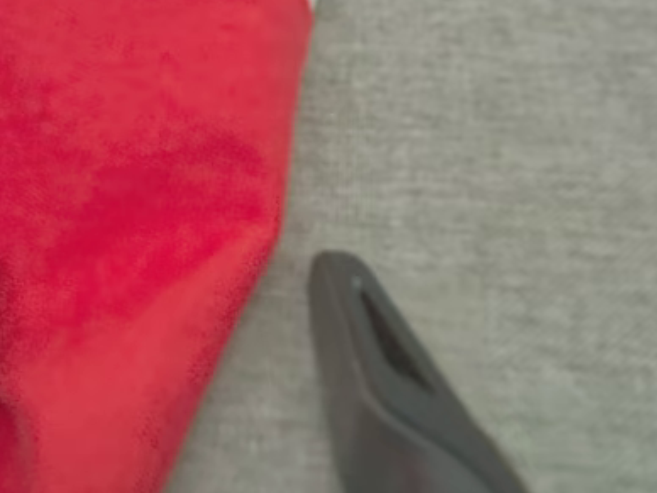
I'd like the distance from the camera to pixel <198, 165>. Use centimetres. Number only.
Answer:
10.2
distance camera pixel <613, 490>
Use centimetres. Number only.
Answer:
9.4
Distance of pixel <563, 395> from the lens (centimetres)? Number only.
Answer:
9.9
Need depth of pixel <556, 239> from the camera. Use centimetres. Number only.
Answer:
11.0
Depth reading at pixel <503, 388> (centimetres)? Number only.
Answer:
9.9
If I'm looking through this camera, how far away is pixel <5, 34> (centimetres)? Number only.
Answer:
10.1
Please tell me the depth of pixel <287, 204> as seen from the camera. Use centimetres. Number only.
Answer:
11.1
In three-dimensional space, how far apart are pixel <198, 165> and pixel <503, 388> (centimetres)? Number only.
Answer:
4.4
